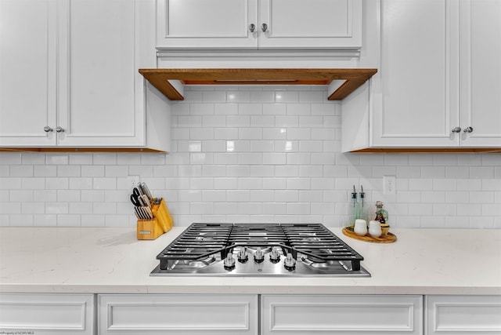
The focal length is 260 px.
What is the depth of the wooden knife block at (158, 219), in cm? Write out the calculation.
Opposite edges: (154, 197), (154, 239)
Physical size ≈ 24.9 cm
Size in the image = 239 − 197 = 42 px
Depth = focal length × physical size ÷ size in the image = 260 × 24.9 ÷ 42 = 154.1 cm
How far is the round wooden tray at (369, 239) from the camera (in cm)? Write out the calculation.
Opposite edges: (342, 232), (396, 239)
Physical size ≈ 31.3 cm
Size in the image = √((396 − 342)² + (239 − 232)²) = 54 px
Depth = focal length × physical size ÷ size in the image = 260 × 31.3 ÷ 54 = 150.7 cm
